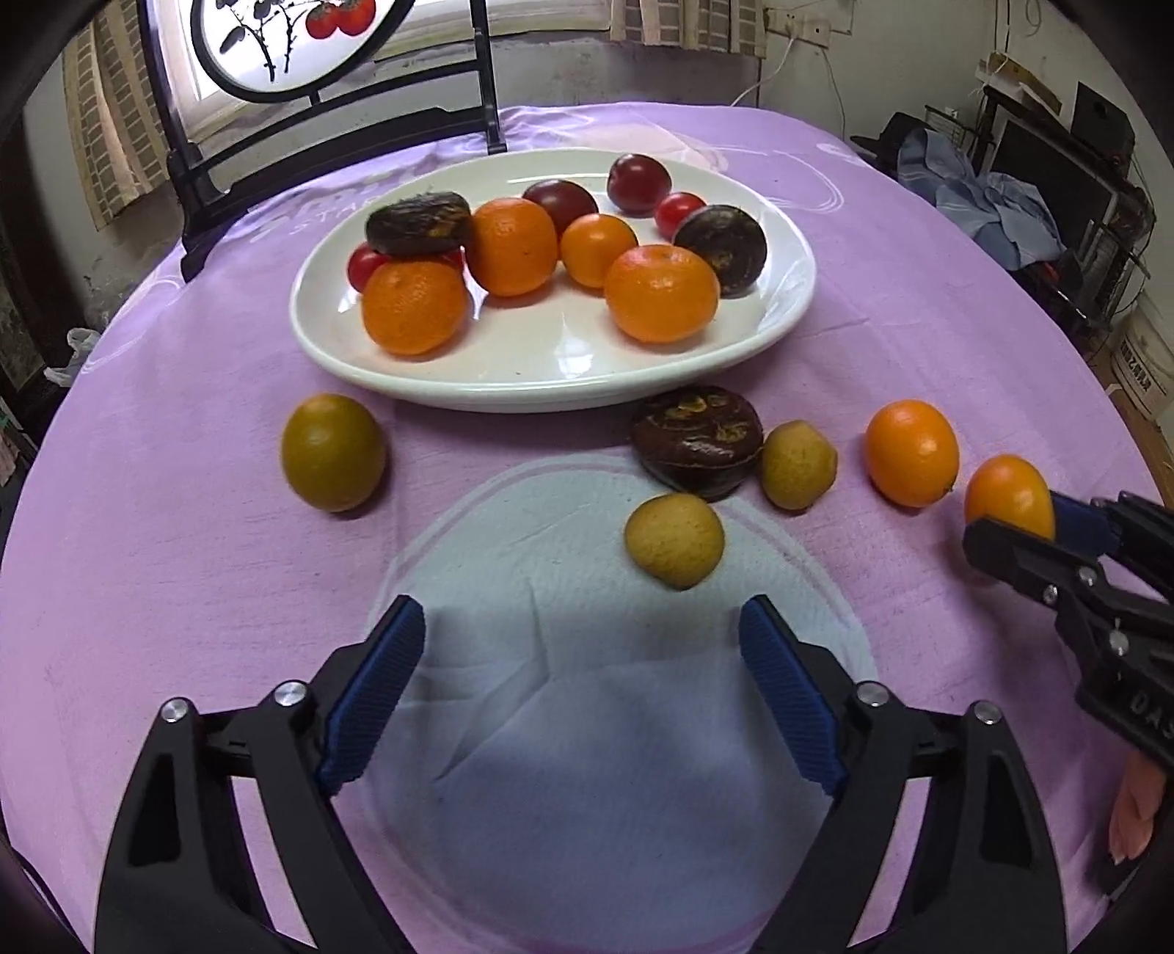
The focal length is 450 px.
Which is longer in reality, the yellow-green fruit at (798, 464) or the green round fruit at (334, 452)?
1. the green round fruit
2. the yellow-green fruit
1.

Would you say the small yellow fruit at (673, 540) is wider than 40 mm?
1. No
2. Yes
1.

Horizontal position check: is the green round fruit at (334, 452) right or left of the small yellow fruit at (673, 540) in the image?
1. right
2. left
2.

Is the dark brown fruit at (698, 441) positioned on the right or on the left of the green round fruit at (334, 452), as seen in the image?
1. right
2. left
1.

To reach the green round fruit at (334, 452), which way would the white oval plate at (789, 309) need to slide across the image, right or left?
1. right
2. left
2.

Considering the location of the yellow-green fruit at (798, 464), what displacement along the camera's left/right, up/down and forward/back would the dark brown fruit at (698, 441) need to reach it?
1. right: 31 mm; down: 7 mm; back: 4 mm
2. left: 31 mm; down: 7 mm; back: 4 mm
1.

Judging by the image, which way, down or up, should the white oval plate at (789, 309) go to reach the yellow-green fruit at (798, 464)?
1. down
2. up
1.

